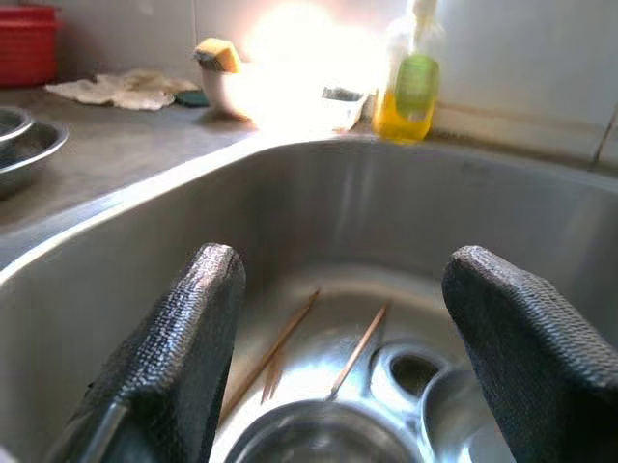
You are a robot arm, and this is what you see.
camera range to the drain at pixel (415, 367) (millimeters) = 427
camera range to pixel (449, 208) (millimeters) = 464
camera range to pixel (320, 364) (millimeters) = 418
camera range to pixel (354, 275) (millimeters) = 512
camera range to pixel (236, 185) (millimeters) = 376
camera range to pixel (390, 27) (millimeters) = 479
